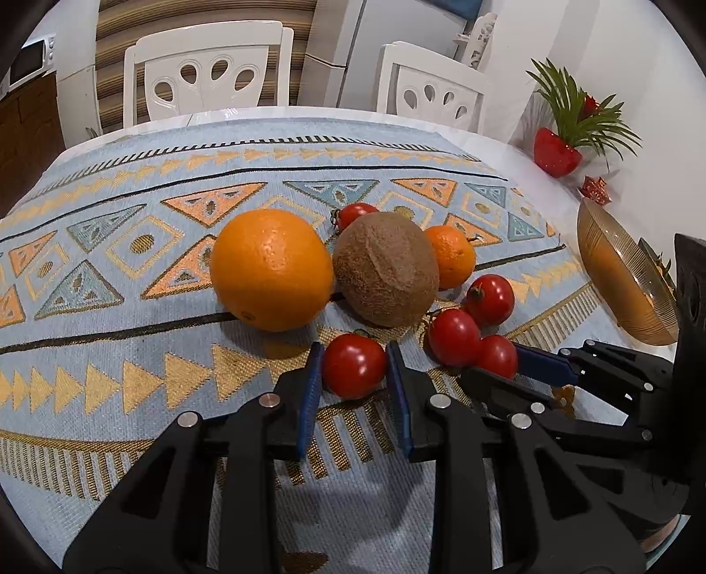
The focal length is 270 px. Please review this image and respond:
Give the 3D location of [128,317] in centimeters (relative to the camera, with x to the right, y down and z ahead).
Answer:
(-12.4, 1.9, 11.1)

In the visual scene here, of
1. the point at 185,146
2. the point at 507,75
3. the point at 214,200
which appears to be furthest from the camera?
the point at 507,75

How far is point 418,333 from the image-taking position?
151mm

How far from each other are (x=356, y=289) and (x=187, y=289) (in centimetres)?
9.4

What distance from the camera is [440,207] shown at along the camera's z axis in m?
0.236

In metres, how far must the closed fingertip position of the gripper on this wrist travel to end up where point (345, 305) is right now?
0.031

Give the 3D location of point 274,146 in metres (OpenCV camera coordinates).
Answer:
(-0.078, -0.135, 0.239)

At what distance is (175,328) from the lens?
11.7cm

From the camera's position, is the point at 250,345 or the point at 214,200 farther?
the point at 214,200

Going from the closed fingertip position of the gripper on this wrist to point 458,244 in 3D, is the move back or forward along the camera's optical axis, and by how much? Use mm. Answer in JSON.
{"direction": "forward", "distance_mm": 24}

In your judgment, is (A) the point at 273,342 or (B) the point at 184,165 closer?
(A) the point at 273,342

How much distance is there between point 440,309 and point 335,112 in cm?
38.4

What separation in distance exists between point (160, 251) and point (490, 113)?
91.4 centimetres

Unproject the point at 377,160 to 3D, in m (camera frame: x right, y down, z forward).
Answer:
(0.025, -0.126, 0.259)

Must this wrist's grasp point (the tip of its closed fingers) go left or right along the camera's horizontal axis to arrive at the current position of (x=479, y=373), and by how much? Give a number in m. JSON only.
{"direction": "right", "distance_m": 0.064}

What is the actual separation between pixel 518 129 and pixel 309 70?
3.247 ft

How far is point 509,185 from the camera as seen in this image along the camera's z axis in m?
0.324

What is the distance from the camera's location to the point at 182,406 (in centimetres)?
9.6

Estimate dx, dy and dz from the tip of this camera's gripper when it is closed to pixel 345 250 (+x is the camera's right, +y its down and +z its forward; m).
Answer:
(-0.003, -0.051, 0.001)

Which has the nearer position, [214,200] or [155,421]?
[155,421]

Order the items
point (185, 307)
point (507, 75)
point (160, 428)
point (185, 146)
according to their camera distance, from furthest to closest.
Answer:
1. point (507, 75)
2. point (185, 146)
3. point (185, 307)
4. point (160, 428)

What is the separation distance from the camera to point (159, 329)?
4.50 inches

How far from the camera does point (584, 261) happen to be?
260 mm

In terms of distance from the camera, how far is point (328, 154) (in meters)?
0.246

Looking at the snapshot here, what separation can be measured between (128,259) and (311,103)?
1.245 metres

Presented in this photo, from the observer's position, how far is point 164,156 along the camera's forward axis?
0.649ft

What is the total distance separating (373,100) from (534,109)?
0.498 meters
